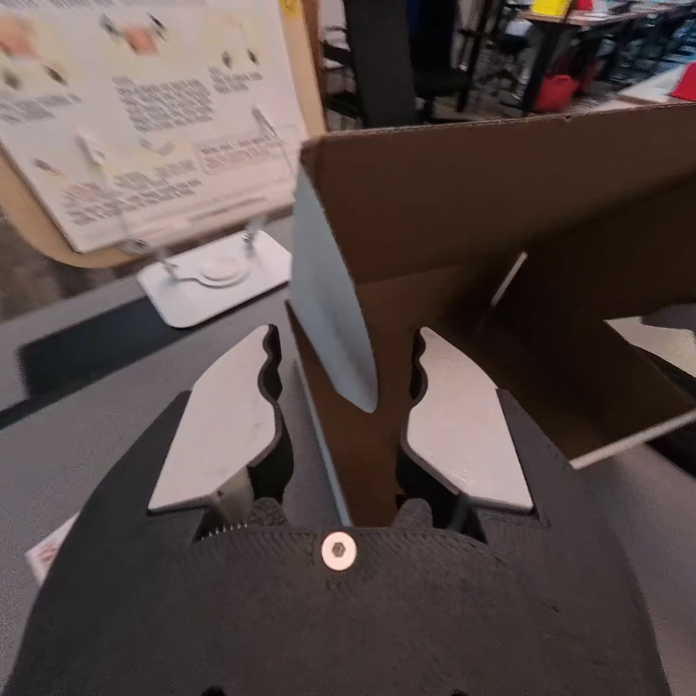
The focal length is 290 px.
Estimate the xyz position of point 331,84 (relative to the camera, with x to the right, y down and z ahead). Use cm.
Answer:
(-22.0, -343.6, 381.0)

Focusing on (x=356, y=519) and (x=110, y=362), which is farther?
(x=110, y=362)

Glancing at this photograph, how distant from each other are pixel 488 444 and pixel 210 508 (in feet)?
0.215

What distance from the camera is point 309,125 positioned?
36.9 centimetres

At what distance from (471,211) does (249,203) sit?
0.876 ft

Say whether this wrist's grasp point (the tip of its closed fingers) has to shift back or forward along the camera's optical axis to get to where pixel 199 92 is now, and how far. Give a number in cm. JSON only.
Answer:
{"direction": "forward", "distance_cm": 14.9}

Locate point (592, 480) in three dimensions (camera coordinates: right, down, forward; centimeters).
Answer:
(25.7, 13.9, 30.7)

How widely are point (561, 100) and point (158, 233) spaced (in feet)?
15.514

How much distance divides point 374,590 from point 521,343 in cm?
42.3

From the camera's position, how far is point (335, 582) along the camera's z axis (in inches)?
1.82

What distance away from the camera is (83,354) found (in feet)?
1.246

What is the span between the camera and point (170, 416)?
81 mm

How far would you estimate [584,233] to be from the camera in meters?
0.290

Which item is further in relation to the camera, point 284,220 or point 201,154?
point 284,220

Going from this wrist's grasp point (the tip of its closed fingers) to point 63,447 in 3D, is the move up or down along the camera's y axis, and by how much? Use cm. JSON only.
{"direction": "down", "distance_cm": 11.5}

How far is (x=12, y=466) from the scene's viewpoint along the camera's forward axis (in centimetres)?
29.5

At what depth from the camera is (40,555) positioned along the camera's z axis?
253 mm

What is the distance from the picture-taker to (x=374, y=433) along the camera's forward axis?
0.324 m

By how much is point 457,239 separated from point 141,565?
25.7 centimetres

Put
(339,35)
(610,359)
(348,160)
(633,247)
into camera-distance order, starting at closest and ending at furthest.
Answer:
(348,160), (633,247), (610,359), (339,35)

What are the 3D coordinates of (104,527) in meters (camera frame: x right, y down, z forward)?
(-0.047, 0.035, 0.057)

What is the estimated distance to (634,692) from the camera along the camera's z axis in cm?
3.9

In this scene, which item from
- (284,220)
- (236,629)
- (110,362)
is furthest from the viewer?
(284,220)

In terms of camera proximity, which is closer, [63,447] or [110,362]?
[63,447]

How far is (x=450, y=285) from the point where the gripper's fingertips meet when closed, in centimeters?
25.0

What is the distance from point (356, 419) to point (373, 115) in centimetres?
112.6

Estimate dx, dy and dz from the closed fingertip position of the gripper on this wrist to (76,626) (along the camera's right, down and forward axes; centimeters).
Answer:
(-4.1, 5.2, -9.9)
